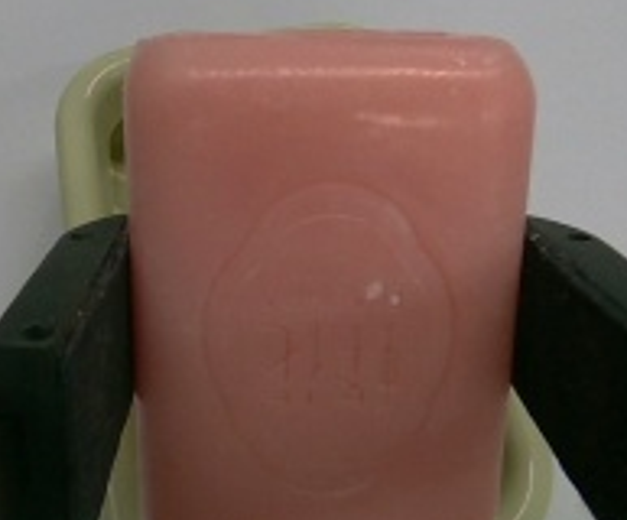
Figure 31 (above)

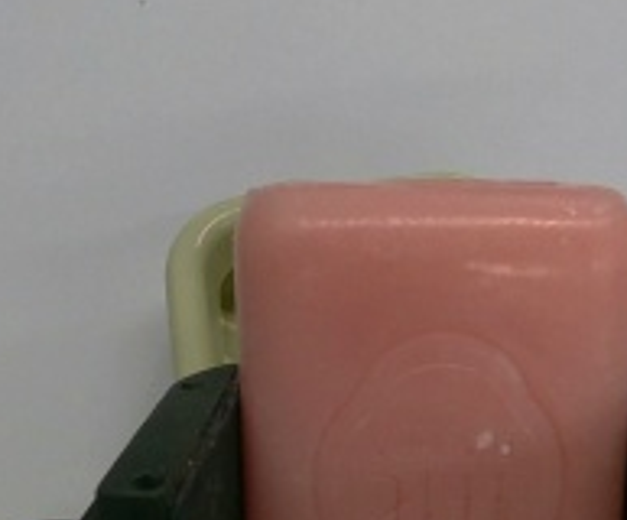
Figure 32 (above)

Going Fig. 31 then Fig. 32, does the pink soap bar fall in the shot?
Yes

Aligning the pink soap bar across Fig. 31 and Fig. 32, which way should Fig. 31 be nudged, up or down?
Down

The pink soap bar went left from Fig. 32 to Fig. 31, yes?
Yes

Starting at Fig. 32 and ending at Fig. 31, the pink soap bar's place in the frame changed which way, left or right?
Left

